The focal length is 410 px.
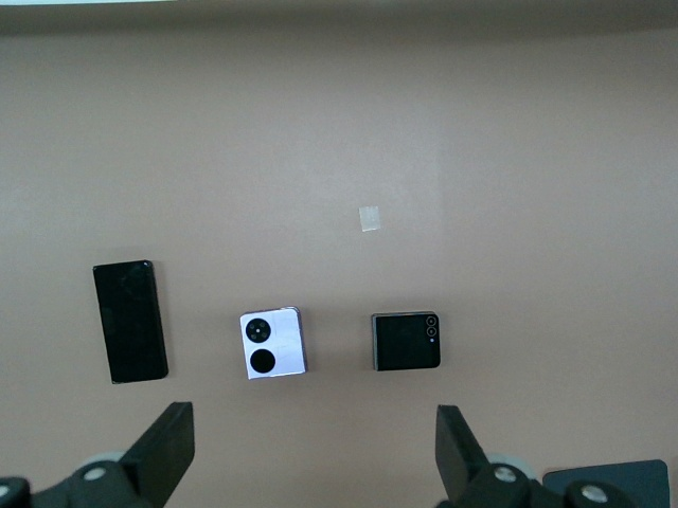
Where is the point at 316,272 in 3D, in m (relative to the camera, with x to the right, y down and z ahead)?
(-0.034, 0.018, 0.529)

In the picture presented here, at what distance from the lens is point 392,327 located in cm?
51.6

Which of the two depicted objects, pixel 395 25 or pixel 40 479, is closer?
pixel 395 25

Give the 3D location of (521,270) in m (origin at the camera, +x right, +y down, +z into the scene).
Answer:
(0.230, 0.015, 0.524)

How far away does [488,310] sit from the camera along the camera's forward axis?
1.731 ft

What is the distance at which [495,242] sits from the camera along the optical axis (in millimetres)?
522

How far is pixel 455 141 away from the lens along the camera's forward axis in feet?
1.691

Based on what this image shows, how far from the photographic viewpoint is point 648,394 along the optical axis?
0.530 metres

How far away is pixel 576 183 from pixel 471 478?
0.507m

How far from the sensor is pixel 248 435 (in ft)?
1.779

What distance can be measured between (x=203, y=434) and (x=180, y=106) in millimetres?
429

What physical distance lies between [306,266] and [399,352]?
16.1 cm

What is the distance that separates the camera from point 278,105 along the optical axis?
1.693 feet

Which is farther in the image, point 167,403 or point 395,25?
point 167,403

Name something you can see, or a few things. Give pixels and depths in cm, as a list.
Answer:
- flip phone (405, 341): 51.6 cm
- lavender phone (273, 343): 51.8 cm
- slab (130, 321): 52.5 cm

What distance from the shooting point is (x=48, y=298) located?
536 mm

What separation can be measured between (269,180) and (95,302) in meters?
0.280

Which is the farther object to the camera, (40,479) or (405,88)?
(40,479)
